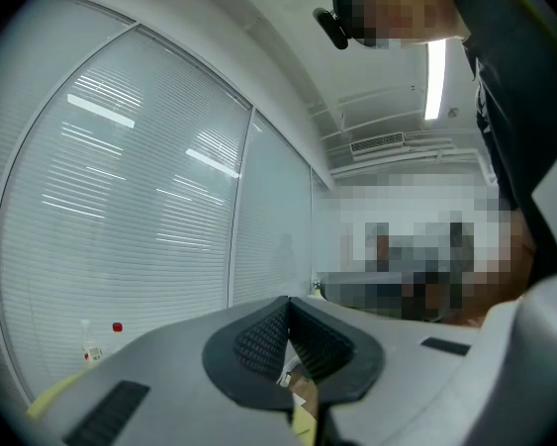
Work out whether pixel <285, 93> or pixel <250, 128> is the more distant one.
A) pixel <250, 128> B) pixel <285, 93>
B
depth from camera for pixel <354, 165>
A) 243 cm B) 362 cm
A
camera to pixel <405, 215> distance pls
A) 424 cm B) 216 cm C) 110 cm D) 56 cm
B
